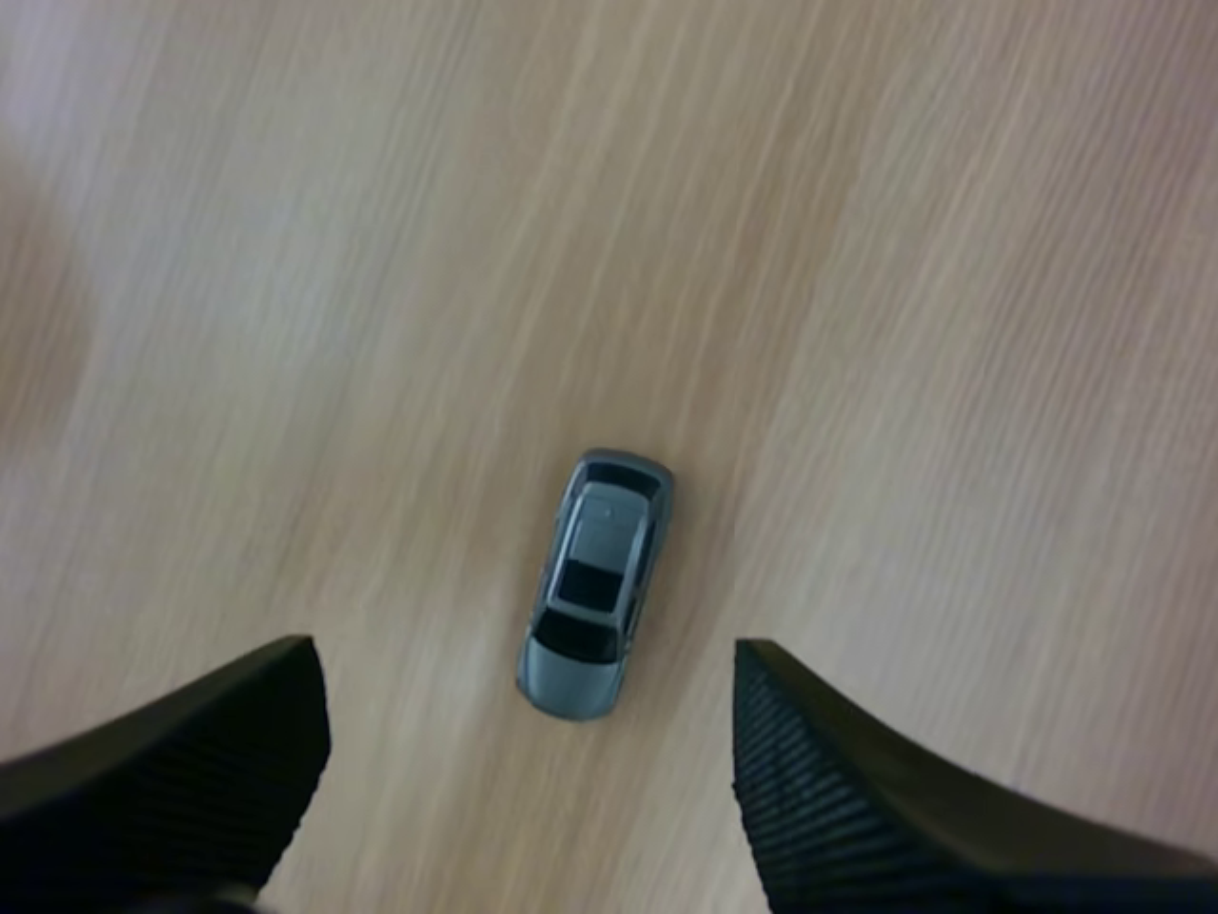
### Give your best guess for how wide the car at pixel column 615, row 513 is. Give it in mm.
approximately 25 mm

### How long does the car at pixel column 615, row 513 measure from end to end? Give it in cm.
approximately 6.8 cm

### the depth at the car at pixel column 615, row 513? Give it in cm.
approximately 17.5 cm

